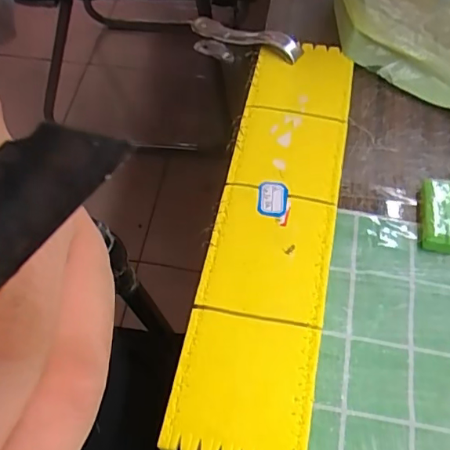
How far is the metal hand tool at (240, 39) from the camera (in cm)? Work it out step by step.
Edges: (191, 30), (302, 51)
True span across the view ≈ 10.4 cm
Span in pixels = √((302 − 191)² + (51 − 30)²) = 113 px
Focal length ≈ 500 px
Distance = focal length × true span / span in pixels = 500 × 10.4 / 113 = 46.0 cm
